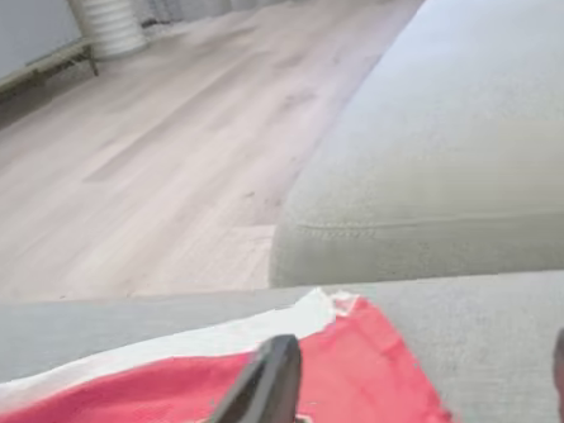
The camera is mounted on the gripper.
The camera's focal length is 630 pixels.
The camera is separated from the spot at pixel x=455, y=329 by 286 millimeters.
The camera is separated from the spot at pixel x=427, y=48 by 800 millimeters.
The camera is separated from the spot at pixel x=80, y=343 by 378 millimeters.
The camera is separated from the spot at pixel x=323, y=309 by 319 millimeters.
